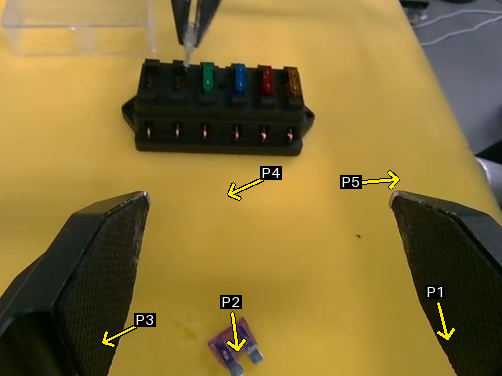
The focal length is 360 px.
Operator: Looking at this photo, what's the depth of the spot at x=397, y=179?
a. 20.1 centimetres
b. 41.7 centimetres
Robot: a. 20.1 centimetres
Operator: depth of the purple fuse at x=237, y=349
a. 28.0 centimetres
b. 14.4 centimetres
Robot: b. 14.4 centimetres
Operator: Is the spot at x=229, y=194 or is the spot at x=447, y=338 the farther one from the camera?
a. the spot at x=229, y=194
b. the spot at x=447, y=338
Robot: a. the spot at x=229, y=194
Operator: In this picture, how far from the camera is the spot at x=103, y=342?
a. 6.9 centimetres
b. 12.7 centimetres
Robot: a. 6.9 centimetres
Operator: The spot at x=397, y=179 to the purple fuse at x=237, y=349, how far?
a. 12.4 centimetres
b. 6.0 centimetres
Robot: a. 12.4 centimetres
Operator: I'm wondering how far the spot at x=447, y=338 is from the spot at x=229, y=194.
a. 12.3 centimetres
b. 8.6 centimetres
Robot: a. 12.3 centimetres
